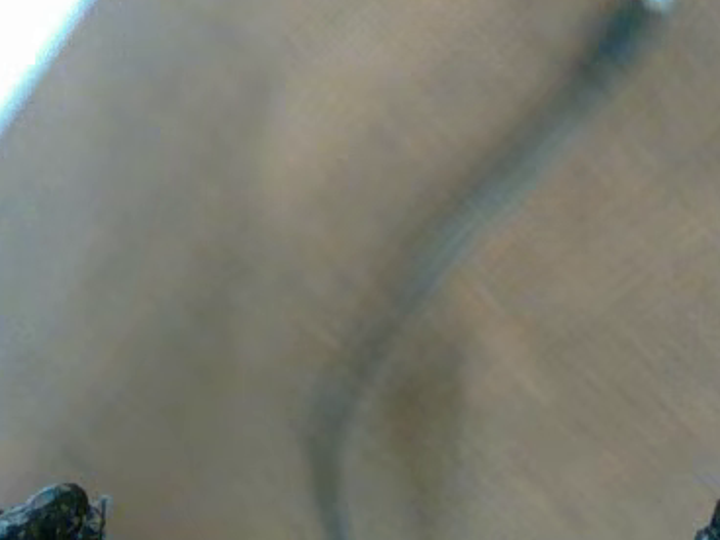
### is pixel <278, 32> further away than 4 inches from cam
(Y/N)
Y

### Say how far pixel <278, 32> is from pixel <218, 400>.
5.4 inches

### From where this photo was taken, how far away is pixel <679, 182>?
6.6 inches

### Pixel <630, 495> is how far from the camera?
6.6 inches

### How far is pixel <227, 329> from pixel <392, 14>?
5.0 inches

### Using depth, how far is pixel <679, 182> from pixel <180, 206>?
7.1 inches

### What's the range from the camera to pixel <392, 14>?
8.4 inches

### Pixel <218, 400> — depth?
9.5 inches

